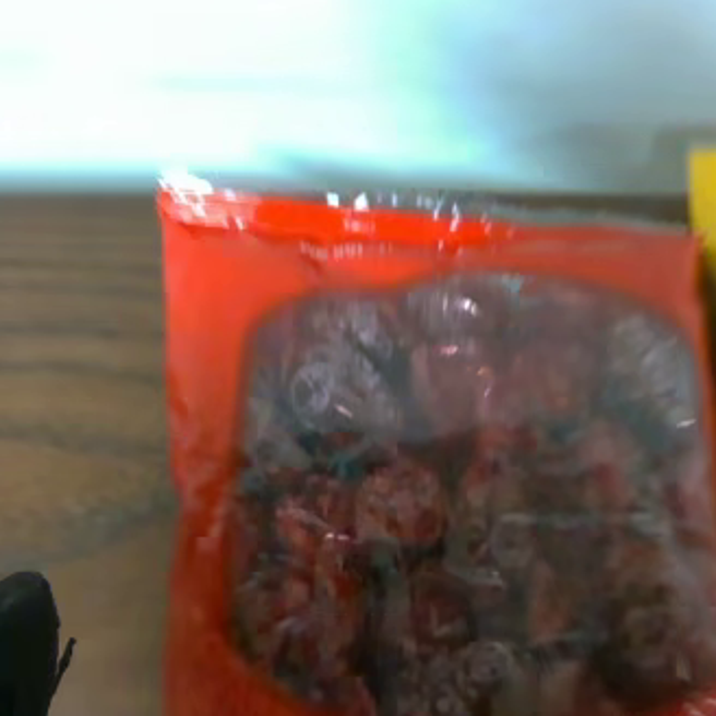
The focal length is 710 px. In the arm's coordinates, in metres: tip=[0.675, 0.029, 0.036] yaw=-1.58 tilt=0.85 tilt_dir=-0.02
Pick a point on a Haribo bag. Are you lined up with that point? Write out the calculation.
Haribo bag: pixel (452, 603)
Where the gripper would land if lowered vertically: (388, 631)
Error right in the image ≈ 0.010 m
Error up in the image ≈ 0.004 m
Image right, in the arm's axes = (cos(yaw), sin(yaw)) = (cos(-1.58), sin(-1.58)) = (-0.009, -1.000)
Image up, in the arm's axes = (-sin(yaw), cos(yaw)) = (1.000, -0.009)
Move = error right × image right + error up × image up = 0.010 × (-0.009, -1.000) + 0.004 × (1.000, -0.009) = (0.004, -0.010) m
Goal = tip + move = (0.675, 0.029) + (0.004, -0.010) = (0.679, 0.019) m
Distance to move = √(0.004² + (-0.010)²) = 0.011 m
Lined up (within 0.02 m)? 0.011 < 0.02, so yes
